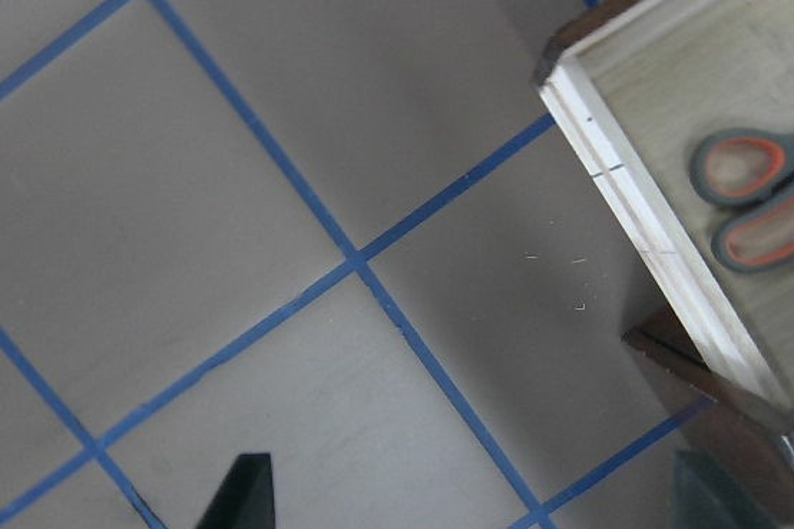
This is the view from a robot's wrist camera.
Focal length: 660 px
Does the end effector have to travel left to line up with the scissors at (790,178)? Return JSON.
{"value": false}
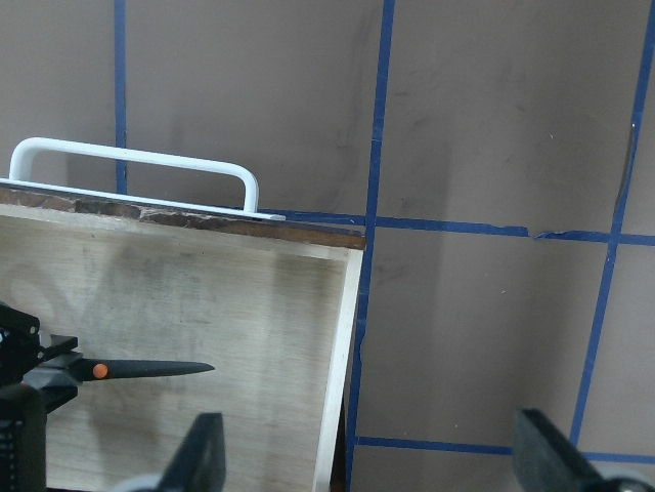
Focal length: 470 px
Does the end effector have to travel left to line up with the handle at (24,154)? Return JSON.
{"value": true}
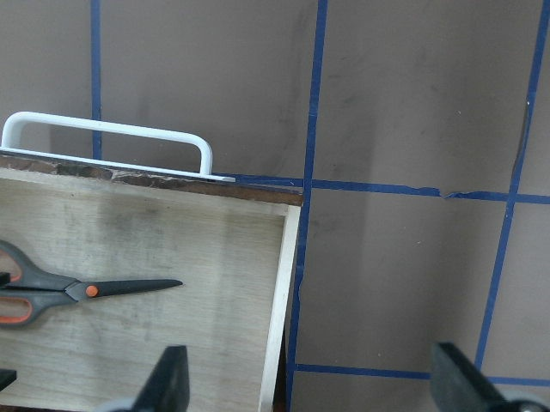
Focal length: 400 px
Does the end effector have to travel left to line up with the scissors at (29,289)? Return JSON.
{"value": true}
